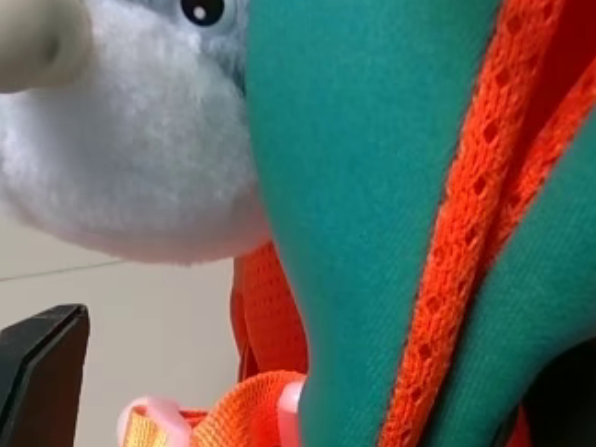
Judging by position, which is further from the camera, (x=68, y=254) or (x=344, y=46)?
(x=68, y=254)

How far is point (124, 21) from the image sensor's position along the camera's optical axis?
9.7 centimetres

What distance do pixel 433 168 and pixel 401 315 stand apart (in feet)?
0.06

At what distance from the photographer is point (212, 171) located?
0.11 meters

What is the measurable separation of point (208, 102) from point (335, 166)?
2.6 centimetres

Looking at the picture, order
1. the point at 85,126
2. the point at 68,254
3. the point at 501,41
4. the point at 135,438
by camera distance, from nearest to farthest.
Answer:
the point at 501,41 → the point at 85,126 → the point at 135,438 → the point at 68,254

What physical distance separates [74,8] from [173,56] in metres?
0.01

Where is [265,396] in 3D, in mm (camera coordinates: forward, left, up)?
(123, 6, -30)

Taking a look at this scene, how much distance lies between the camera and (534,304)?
0.08 m

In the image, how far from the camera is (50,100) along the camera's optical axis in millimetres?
101

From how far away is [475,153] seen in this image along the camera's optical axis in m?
0.08

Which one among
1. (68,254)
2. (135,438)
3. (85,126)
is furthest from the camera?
(68,254)

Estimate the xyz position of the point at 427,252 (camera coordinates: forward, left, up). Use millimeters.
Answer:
(82, -14, -3)

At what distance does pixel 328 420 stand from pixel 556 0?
0.06 metres

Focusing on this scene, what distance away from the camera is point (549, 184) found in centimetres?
7.9

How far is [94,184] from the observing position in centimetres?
11.0

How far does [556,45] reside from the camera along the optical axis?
0.08m

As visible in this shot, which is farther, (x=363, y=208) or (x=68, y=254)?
(x=68, y=254)

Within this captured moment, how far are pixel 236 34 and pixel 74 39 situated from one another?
0.87 inches

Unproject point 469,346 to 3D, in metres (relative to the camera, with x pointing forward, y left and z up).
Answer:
(0.087, -0.020, -0.015)

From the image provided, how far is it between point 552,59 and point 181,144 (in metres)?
0.05

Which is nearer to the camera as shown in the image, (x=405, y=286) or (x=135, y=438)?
(x=405, y=286)

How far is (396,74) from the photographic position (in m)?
0.08
